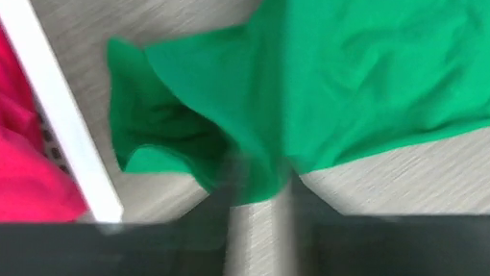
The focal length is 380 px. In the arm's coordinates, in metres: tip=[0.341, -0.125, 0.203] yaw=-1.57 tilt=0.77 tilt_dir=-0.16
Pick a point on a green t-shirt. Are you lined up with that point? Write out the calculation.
Green t-shirt: pixel (397, 43)
Where the gripper would land if it went straight down: (235, 112)
Offset right in the image ≈ 0.143 m
Offset up in the image ≈ 0.058 m
Image right, in the arm's axes = (cos(yaw), sin(yaw)) = (cos(-1.57), sin(-1.57)) = (0.001, -1.000)
Image up, in the arm's axes = (-sin(yaw), cos(yaw)) = (1.000, 0.001)
Move = offset right · image right + offset up · image up = 0.143 · (0.001, -1.000) + 0.058 · (1.000, 0.001) = (0.058, -0.143) m
New position = tip + move = (0.341, -0.125) + (0.058, -0.143) = (0.399, -0.268) m
Length of the move = √(0.058² + (-0.143)²) = 0.154 m
Lined up (within 0.02 m)? 0.154 ≥ 0.02, so no
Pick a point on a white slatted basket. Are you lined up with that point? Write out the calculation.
White slatted basket: pixel (51, 120)
Where the gripper would land if it went straight down: (235, 112)
Offset right in the image ≈ -0.108 m
Offset up in the image ≈ 0.006 m, ignoring height (the point only appears below the landing spot because of the viewpoint)
Image right, in the arm's axes = (cos(yaw), sin(yaw)) = (cos(-1.57), sin(-1.57)) = (0.001, -1.000)
Image up, in the arm's axes = (-sin(yaw), cos(yaw)) = (1.000, 0.001)
Move = offset right · image right + offset up · image up = -0.108 · (0.001, -1.000) + 0.006 · (1.000, 0.001) = (0.006, 0.108) m
New position = tip + move = (0.341, -0.125) + (0.006, 0.108) = (0.347, -0.017) m
Length of the move = √(0.006² + 0.108²) = 0.108 m
Lined up (within 0.02 m)? 0.108 ≥ 0.02, so no
